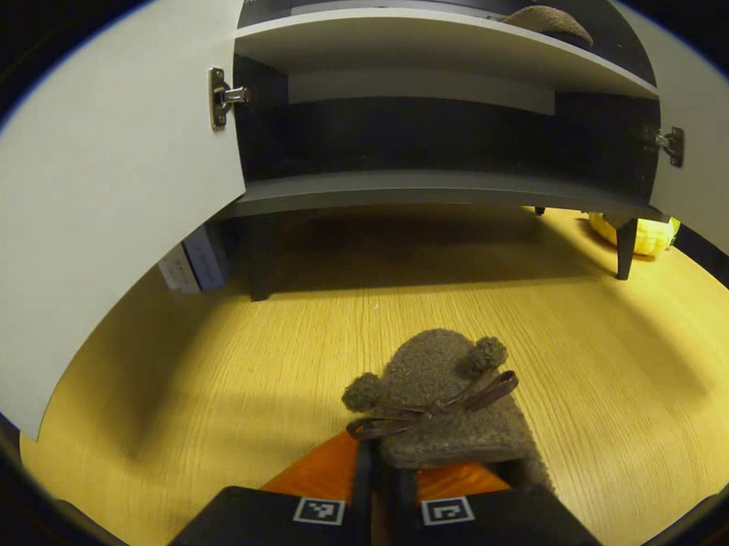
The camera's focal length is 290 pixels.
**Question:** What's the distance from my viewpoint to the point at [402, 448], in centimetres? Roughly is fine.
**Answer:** ~9 cm.

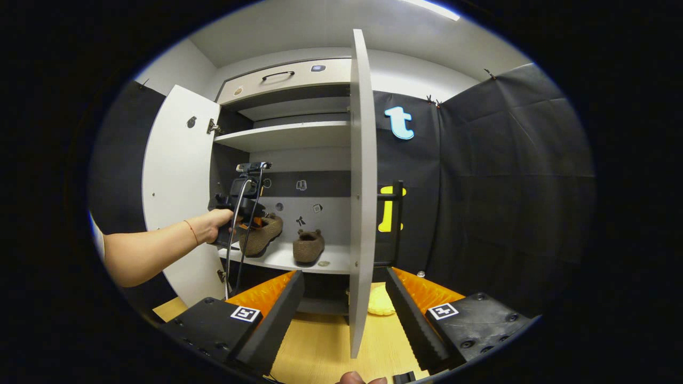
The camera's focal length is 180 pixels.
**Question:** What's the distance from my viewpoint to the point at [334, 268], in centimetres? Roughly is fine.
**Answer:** ~44 cm.

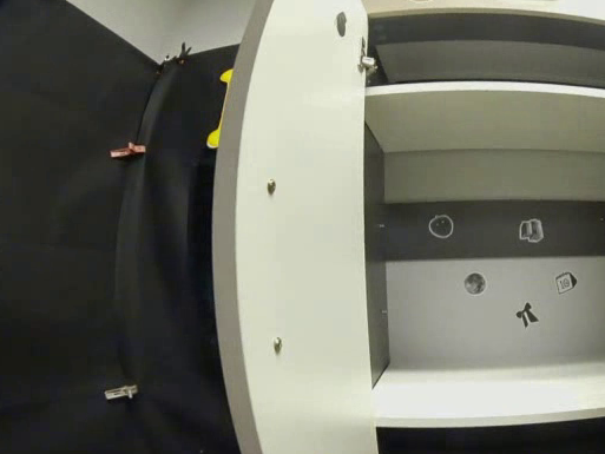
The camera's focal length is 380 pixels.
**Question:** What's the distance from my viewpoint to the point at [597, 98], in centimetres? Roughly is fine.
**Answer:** ~37 cm.

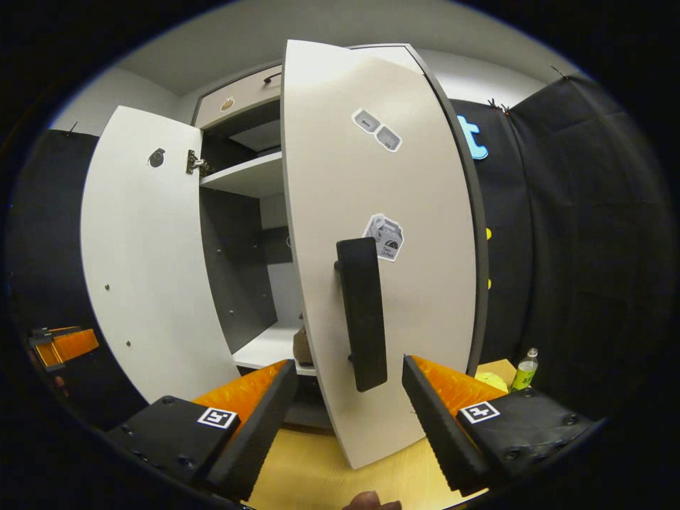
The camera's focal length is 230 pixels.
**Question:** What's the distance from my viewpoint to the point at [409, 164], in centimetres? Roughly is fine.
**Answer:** ~25 cm.

